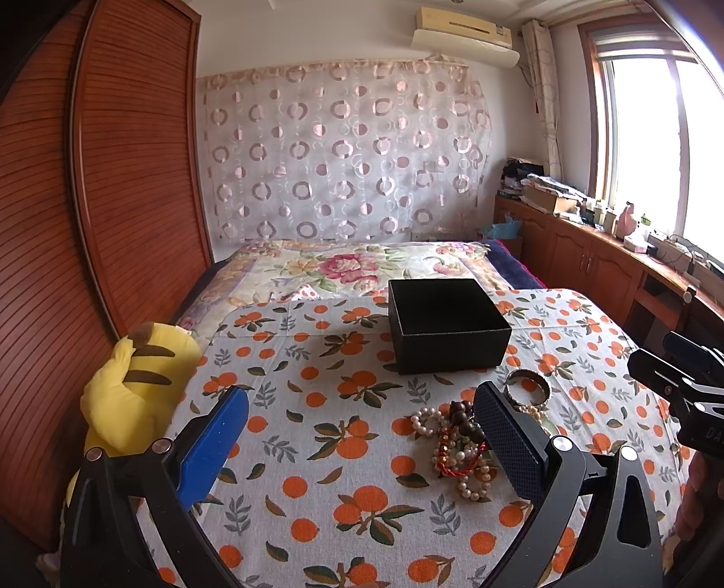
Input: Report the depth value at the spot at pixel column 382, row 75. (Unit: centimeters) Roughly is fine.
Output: 154 cm
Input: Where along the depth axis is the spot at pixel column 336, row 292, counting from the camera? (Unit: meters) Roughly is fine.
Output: 1.06 m
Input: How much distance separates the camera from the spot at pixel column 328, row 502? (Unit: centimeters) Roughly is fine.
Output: 18 cm
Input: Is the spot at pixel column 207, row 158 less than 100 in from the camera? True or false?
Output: true
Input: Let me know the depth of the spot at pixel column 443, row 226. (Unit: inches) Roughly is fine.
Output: 85 in
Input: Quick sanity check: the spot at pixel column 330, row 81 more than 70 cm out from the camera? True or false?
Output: true
